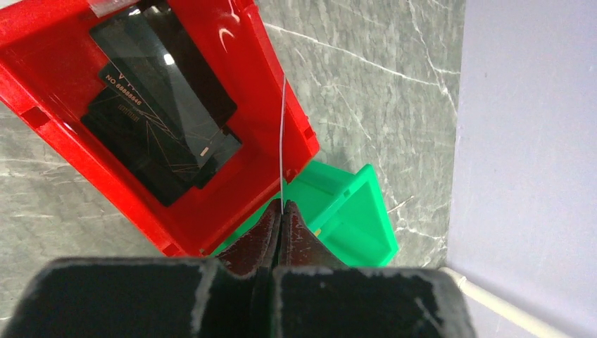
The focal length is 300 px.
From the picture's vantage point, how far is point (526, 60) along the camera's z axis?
1.301 feet

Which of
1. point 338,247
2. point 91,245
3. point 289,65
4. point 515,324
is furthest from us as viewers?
point 515,324

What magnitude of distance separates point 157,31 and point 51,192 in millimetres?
126

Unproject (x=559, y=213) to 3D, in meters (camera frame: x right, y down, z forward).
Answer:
(0.373, 0.061, 0.429)

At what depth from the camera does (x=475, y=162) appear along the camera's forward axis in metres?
0.496

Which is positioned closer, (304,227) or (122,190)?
(304,227)

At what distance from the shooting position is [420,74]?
401 mm

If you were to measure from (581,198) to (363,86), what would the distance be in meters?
0.339

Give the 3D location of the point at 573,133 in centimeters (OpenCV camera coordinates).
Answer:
(35.4, -4.8, 38.6)

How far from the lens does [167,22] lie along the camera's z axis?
20.5cm

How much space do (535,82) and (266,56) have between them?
0.402 metres

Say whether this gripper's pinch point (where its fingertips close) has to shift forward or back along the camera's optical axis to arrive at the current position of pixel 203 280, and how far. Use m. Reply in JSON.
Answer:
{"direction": "back", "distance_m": 0.116}

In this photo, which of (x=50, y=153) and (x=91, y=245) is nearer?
(x=50, y=153)

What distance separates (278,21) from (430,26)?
9.26 inches

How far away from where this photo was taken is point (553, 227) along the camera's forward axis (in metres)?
0.440

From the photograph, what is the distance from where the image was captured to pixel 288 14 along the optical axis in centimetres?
26.4

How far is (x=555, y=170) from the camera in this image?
16.32 inches

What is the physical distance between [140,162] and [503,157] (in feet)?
1.615

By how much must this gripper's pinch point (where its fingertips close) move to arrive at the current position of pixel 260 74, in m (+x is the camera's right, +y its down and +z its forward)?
(-0.018, -0.078, 0.042)

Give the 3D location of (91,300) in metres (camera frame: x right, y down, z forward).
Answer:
(-0.021, 0.013, 0.031)

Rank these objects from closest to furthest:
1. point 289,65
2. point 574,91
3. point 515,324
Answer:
point 289,65, point 574,91, point 515,324

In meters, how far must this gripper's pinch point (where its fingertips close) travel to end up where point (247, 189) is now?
0.104

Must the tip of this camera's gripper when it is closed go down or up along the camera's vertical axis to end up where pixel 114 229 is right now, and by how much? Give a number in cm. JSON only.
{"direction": "down", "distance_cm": 2.6}

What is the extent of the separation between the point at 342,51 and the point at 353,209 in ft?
0.534

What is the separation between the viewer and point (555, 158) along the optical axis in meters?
0.409

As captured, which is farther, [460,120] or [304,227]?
[460,120]

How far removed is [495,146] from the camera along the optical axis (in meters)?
0.463
